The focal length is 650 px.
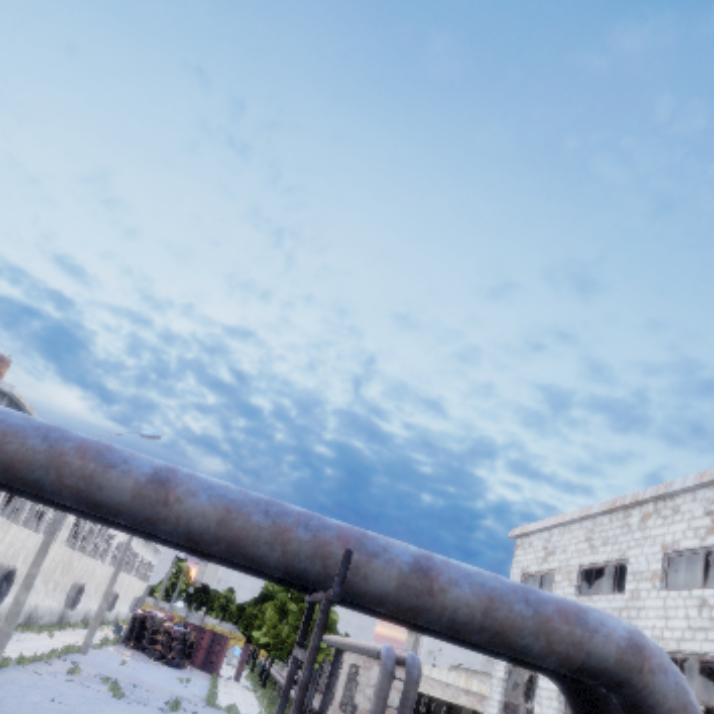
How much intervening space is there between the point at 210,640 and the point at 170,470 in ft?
177

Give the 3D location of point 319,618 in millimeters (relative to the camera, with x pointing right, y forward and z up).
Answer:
(-317, 5084, -2095)

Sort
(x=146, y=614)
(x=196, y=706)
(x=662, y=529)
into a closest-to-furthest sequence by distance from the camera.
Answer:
1. (x=662, y=529)
2. (x=196, y=706)
3. (x=146, y=614)

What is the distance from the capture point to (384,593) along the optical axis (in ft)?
16.7

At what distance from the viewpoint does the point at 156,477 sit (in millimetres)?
5038

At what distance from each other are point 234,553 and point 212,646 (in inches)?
2113

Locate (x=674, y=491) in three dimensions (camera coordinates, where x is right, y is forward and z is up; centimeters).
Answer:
(851, 1805, -370)

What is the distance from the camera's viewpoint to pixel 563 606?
5348 millimetres

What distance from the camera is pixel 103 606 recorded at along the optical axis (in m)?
38.0

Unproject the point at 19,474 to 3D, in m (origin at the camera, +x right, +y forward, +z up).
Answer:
(-2.68, 4.90, -0.95)

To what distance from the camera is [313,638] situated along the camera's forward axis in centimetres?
502

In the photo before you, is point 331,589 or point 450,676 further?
point 450,676

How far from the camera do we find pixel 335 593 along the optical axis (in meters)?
4.87

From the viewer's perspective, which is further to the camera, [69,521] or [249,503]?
[69,521]

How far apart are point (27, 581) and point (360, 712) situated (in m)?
25.9

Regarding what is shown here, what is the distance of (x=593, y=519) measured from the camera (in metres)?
22.2

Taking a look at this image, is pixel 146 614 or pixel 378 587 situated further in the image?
pixel 146 614

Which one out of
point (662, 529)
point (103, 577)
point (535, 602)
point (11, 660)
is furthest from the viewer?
point (103, 577)

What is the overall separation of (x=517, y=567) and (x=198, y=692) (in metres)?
22.5

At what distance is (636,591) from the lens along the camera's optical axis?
18554mm

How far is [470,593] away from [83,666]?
3419cm

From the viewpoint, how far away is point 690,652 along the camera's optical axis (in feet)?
51.5

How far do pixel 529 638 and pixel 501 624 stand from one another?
25 centimetres
